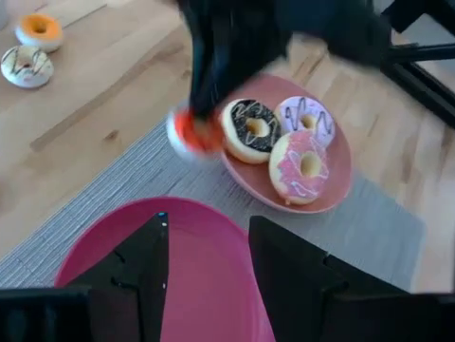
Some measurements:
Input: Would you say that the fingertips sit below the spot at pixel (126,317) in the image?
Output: no
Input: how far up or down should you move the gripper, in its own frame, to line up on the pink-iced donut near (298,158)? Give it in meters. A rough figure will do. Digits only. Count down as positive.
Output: +0.04
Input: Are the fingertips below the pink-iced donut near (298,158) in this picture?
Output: yes
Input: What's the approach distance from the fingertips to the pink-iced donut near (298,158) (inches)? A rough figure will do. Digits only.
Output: 9
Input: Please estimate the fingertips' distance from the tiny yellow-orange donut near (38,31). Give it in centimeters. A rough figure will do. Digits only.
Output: 36
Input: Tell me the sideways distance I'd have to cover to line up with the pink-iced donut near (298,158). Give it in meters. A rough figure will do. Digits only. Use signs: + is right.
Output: +0.11
